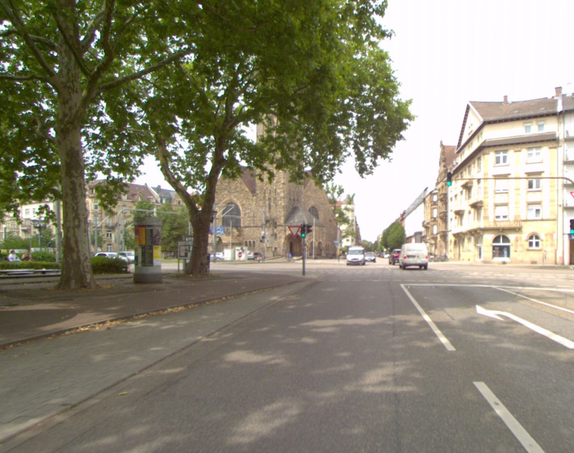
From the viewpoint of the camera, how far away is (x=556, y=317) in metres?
8.31

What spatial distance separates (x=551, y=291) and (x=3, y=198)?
75.4ft

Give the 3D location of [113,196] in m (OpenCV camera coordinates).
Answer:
(-9.96, -1.65, 26.61)

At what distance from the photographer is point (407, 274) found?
23945mm

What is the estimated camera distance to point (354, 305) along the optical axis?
11.8 metres

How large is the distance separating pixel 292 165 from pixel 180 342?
2098 cm

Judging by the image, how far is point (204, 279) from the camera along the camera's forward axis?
2153cm

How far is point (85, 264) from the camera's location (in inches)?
582

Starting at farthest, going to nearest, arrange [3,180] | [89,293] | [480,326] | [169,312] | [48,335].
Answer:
[3,180]
[89,293]
[169,312]
[48,335]
[480,326]

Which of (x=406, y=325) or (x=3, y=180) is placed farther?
(x=3, y=180)

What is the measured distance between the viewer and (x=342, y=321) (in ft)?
30.5

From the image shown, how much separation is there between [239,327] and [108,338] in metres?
2.56

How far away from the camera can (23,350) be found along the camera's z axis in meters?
7.80

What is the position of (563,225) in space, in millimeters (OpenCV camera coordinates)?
(33485, -270, 43166)

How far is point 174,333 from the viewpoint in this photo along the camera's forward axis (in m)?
8.79

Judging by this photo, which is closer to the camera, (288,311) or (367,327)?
(367,327)

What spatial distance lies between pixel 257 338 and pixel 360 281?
13.1m

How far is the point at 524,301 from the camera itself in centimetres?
1095

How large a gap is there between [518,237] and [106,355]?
50444 millimetres

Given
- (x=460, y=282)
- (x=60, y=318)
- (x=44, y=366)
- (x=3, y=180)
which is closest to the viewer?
(x=44, y=366)

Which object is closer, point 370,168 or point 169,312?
point 169,312

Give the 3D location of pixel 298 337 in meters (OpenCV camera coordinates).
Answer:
(0.29, 2.19, 7.82)

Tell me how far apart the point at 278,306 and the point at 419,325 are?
5.26 m
